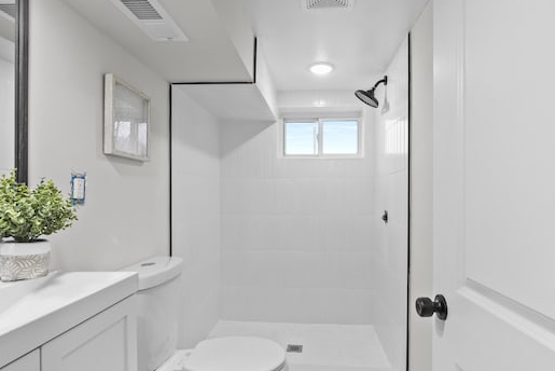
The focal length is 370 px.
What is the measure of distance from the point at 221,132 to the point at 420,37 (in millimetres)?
1898

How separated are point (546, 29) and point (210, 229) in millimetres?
2684

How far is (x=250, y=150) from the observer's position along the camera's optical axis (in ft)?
10.7

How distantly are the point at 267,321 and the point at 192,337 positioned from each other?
91 cm

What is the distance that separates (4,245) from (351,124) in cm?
285

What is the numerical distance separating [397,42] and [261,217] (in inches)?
69.1

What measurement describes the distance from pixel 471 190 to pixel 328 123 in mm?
2722

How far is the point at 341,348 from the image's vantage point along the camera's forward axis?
2661 millimetres

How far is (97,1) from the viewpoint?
4.31 ft

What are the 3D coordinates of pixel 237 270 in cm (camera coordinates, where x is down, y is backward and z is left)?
(75, -327, 35)

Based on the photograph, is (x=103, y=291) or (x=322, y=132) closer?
(x=103, y=291)

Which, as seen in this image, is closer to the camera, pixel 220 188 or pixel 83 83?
pixel 83 83

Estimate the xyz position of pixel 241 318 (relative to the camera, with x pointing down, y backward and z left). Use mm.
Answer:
(1169, -3238, 308)

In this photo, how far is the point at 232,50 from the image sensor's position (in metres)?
1.73

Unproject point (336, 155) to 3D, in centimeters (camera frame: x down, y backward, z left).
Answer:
(-26, -326, -53)

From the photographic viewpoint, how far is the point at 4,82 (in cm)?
109

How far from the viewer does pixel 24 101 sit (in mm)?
1151

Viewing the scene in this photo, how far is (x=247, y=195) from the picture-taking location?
327 centimetres

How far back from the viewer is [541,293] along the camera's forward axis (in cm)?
51

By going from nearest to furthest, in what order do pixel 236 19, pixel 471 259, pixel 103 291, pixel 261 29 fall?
pixel 471 259 → pixel 103 291 → pixel 236 19 → pixel 261 29

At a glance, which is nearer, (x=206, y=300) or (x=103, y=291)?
(x=103, y=291)

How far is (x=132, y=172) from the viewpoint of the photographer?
1.79 metres

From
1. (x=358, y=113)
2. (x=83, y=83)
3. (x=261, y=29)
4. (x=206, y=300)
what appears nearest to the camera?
(x=83, y=83)
